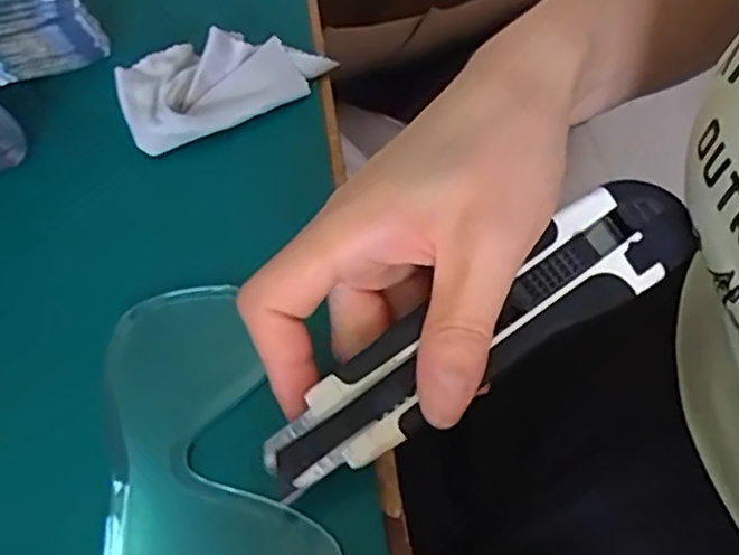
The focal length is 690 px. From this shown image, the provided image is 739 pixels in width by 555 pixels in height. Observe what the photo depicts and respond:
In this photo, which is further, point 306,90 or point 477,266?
point 306,90

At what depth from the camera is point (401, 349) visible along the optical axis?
0.718 ft

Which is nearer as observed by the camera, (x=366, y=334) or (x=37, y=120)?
(x=366, y=334)

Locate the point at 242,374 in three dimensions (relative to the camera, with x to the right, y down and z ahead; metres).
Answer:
(-0.045, 0.034, 0.248)

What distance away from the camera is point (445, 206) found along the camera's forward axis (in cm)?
20.6

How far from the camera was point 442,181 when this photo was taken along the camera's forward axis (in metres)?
0.206

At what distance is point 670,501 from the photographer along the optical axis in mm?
292

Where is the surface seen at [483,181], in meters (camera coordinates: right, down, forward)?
(0.034, -0.029, 0.207)

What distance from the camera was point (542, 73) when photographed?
0.224m

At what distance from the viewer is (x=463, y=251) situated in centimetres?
20.7

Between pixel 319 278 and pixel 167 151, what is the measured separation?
0.146 meters

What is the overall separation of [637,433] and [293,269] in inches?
7.36

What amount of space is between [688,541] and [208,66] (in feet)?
0.976

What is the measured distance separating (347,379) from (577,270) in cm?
8.5

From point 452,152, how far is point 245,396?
111 mm

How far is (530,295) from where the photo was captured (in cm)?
22.6

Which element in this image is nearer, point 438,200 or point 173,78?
point 438,200

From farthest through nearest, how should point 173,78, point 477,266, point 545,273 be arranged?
point 173,78, point 545,273, point 477,266

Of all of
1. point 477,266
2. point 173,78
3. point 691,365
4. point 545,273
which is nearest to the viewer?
point 477,266

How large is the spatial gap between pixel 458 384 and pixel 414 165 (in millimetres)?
68

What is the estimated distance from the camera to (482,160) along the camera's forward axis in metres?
0.208

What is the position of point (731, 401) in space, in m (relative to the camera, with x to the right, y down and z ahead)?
(0.135, 0.046, 0.257)

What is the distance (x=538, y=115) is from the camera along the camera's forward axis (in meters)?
0.218
